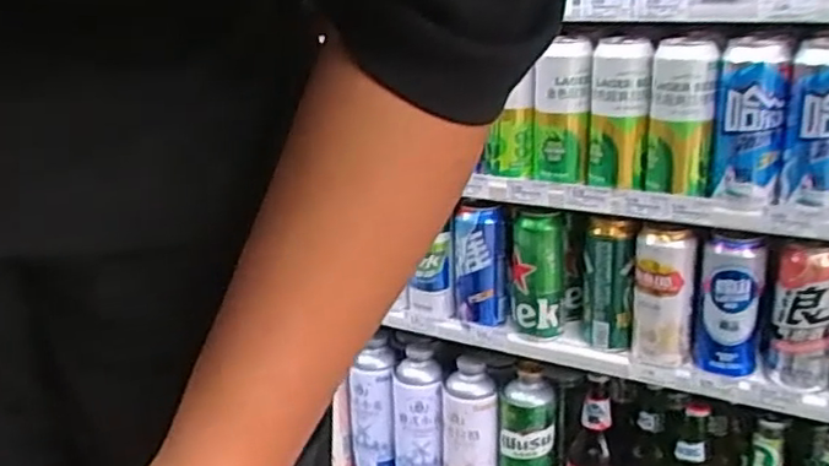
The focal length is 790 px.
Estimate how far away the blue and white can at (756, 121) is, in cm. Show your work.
Opposite edges: (759, 35), (739, 206)
Real size ≈ 17.1 cm
Size in pixels = √((759 - 739)² + (206 - 35)²) = 172 px
Depth = focal length × real size / size in pixels = 790 × 17.1 / 172 = 78.5 cm
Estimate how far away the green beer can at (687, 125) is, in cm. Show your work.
Opposite edges: (688, 36), (673, 194)
Real size ≈ 16.6 cm
Size in pixels = √((688 - 673)² + (194 - 36)²) = 159 px
Depth = focal length × real size / size in pixels = 790 × 16.6 / 159 = 82.5 cm
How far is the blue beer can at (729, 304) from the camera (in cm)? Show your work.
Opposite edges: (737, 233), (721, 375)
Real size ≈ 15.3 cm
Size in pixels = √((737 - 721)² + (375 - 233)²) = 143 px
Depth = focal length × real size / size in pixels = 790 × 15.3 / 143 = 84.5 cm
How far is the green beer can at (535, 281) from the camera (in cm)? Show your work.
Opposite edges: (539, 210), (536, 337)
Real size ≈ 15.7 cm
Size in pixels = √((539 - 536)² + (337 - 210)²) = 127 px
Depth = focal length × real size / size in pixels = 790 × 15.7 / 127 = 97.7 cm
